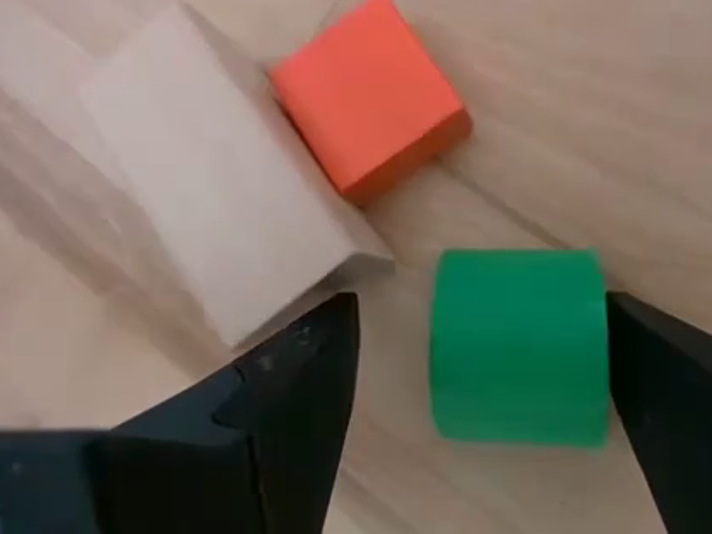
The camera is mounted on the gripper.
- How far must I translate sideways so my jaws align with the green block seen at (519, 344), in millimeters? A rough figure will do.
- right: 5 millimetres
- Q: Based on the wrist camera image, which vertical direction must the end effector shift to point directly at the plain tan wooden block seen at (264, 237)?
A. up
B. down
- A
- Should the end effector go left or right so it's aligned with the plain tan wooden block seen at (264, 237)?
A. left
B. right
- A
